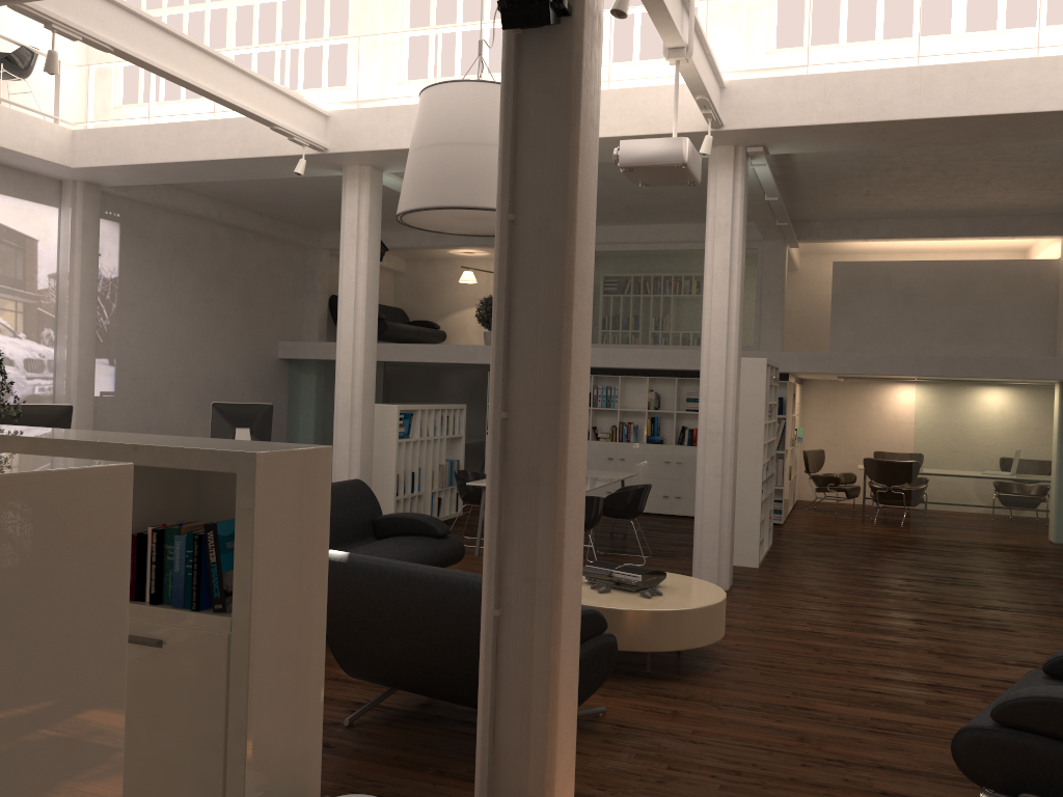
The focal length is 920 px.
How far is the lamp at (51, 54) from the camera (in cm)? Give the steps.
Edges: (54, 32), (50, 75)
Actual span ≈ 34.9 cm
Span in the image = √((54 − 50)² + (75 − 32)²) = 43 px
Depth = focal length × actual span ÷ span in the image = 920 × 34.9 ÷ 43 = 746.7 cm
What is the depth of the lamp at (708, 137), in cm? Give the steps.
Edges: (711, 122), (701, 155)
Actual span ≈ 34.6 cm
Span in the image = √((711 − 701)² + (155 − 122)²) = 34 px
Depth = focal length × actual span ÷ span in the image = 920 × 34.6 ÷ 34 = 936.2 cm
